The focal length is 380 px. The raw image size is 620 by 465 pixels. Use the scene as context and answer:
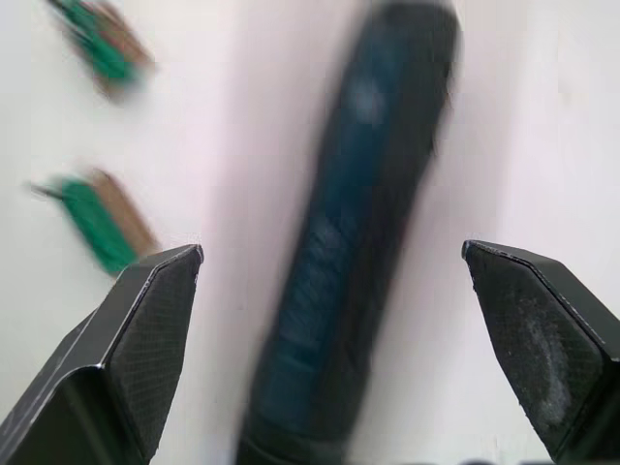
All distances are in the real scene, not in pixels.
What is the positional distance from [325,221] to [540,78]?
0.287 ft

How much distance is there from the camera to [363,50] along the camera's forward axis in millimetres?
128

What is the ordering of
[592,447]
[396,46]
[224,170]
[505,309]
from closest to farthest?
[592,447] < [505,309] < [396,46] < [224,170]

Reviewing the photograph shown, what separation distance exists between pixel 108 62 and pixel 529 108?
0.542 feet

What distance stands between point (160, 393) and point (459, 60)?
0.135m

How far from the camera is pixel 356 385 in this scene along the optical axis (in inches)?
4.91

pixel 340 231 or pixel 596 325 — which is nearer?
pixel 596 325

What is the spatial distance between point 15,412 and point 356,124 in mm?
115

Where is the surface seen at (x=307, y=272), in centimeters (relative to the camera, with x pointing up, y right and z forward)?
(-1.5, -0.1, 13.0)

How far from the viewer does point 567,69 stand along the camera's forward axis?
4.95 inches

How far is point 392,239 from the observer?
0.427 feet

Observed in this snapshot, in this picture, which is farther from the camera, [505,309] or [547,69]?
[547,69]

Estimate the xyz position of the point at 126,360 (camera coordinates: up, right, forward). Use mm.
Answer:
(-22, -30, 62)

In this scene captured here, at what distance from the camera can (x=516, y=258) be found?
0.264ft

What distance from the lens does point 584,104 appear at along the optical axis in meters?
0.125

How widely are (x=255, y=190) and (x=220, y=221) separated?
0.068 ft

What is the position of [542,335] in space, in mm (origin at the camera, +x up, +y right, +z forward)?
(-20, 43, 70)

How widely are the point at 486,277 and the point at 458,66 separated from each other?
0.261 ft

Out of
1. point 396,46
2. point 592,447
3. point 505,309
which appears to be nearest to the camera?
point 592,447

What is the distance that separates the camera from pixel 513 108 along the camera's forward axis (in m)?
0.128

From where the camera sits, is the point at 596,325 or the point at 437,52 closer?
the point at 596,325

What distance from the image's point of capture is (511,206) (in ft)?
0.416

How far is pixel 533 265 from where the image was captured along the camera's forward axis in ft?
0.248
